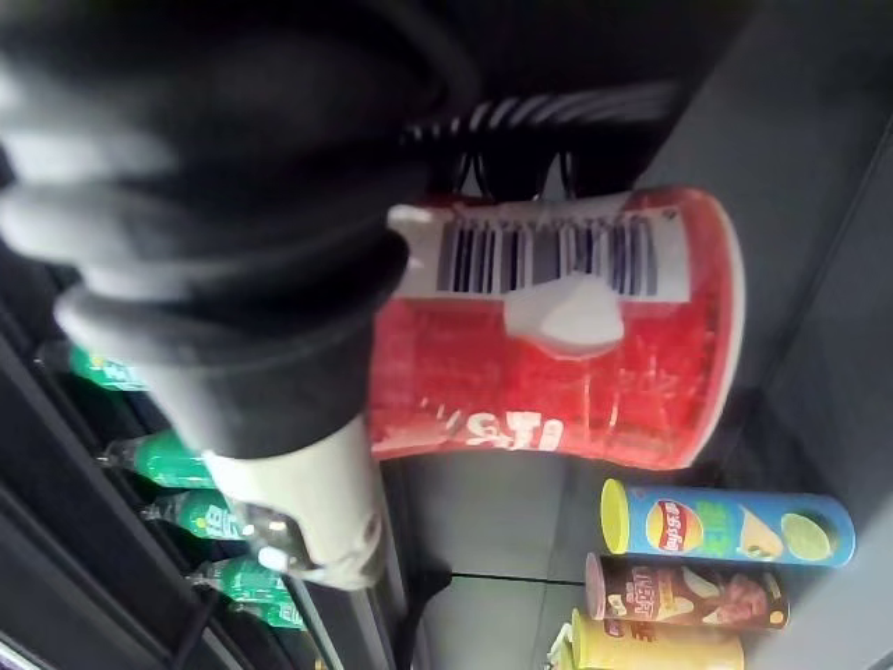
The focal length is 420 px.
**Ignore everything else; how wide is the can seen at [801, 529] in centimetres? Answer in JSON.**
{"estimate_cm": 5.3}

**Where along the depth axis is the can seen at [801, 529], counting from the camera in centimetres? Answer in JSON.**
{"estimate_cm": 33.1}

